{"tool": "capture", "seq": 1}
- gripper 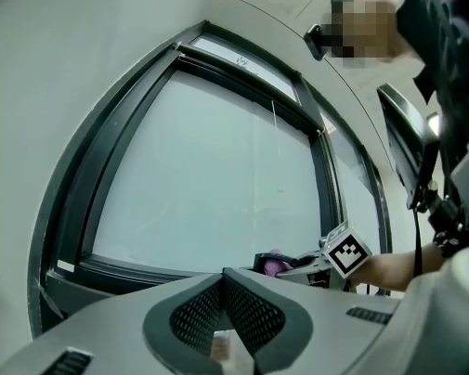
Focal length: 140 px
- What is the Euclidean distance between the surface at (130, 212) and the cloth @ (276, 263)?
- It comes to 14.1 in.
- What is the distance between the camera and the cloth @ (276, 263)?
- I'd estimate 11.5 in.
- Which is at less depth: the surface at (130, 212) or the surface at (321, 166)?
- The surface at (130, 212) is closer to the camera.
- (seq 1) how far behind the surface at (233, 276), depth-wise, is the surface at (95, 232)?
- Roughly 4.4 in farther from the camera.
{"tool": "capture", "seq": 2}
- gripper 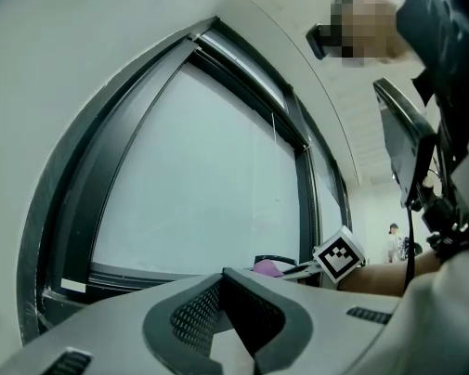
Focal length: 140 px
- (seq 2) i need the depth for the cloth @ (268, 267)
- Maybe 11.2 in.
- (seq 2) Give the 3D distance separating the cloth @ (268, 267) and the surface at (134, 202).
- Roughly 12.8 in.
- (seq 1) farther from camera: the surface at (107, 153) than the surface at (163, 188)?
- no
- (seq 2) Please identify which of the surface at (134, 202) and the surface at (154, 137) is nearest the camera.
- The surface at (134, 202) is closest.
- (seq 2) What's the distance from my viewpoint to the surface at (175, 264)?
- The depth is 10.1 in.
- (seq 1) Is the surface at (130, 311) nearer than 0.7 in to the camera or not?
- no
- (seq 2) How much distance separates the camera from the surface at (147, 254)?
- That's 8.9 in.
